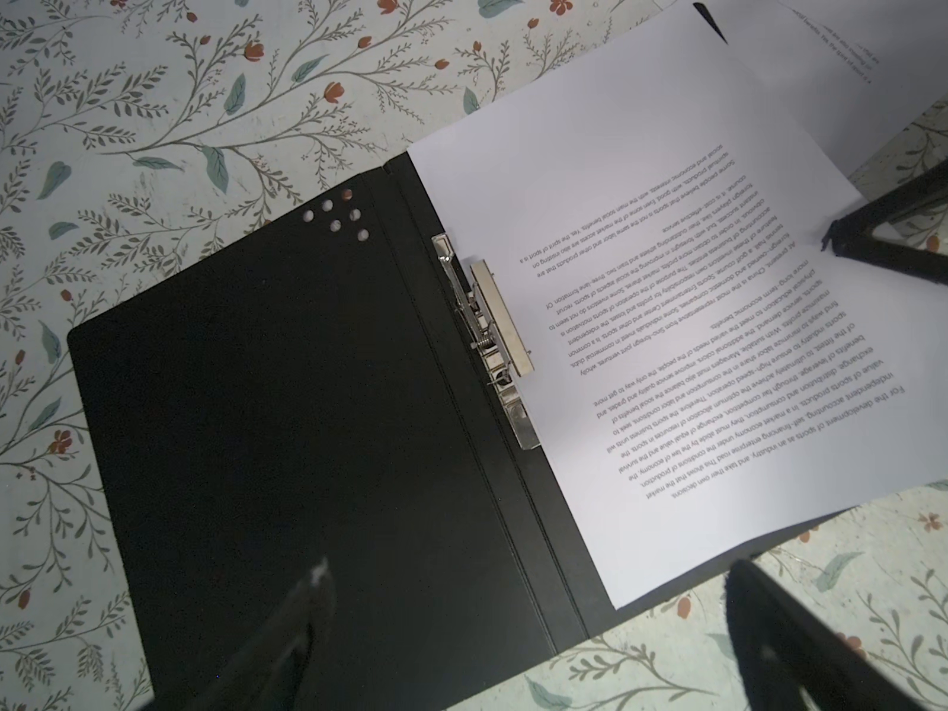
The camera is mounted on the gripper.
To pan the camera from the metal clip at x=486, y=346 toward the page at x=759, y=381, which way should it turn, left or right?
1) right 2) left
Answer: 1) right
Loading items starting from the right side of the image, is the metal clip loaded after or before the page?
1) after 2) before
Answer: 1) after
